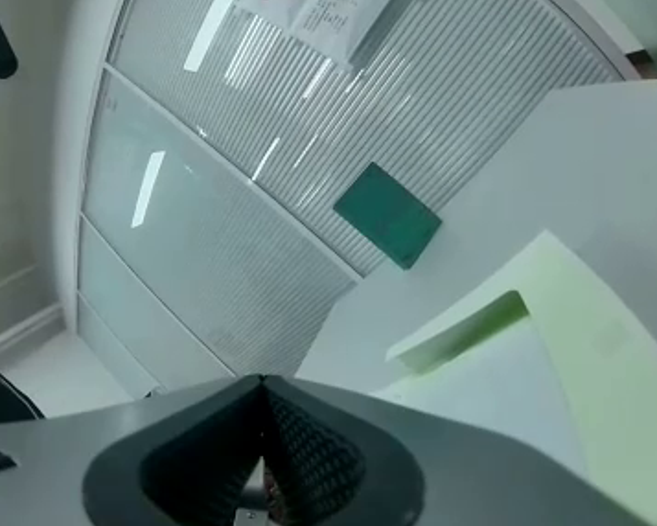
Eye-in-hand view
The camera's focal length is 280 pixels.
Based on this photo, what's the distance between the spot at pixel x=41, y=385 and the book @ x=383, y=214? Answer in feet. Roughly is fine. 12 ft
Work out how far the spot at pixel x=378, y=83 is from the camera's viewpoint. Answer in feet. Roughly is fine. 2 ft
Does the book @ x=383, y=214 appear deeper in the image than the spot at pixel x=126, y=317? nope
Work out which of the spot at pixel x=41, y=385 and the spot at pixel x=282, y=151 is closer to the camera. the spot at pixel x=282, y=151
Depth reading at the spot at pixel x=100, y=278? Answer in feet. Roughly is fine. 5 ft
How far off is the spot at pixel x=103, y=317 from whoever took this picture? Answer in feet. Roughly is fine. 6 ft
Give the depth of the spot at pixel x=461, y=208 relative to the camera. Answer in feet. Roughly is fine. 2 ft
